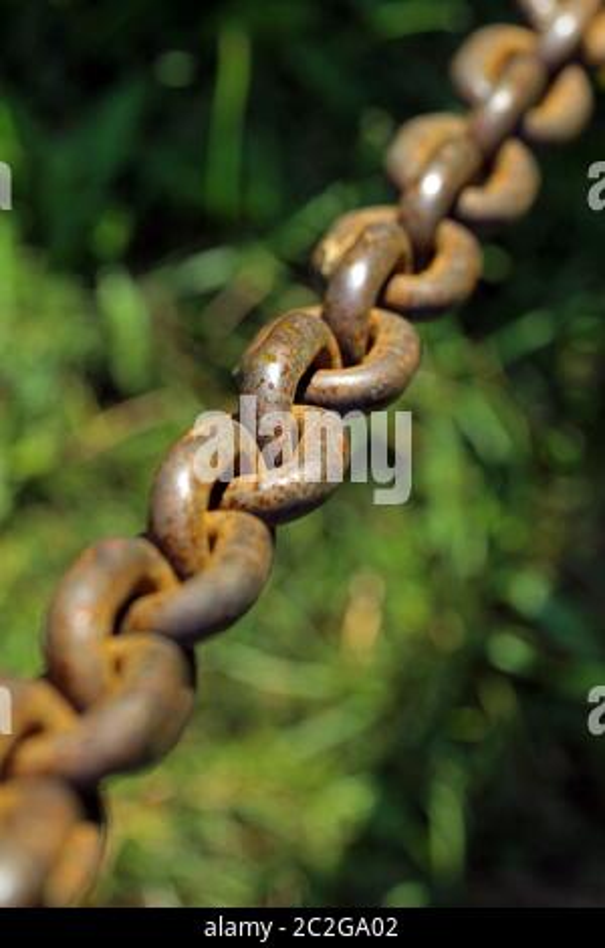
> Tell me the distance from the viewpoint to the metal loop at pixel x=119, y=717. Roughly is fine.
0.47 metres
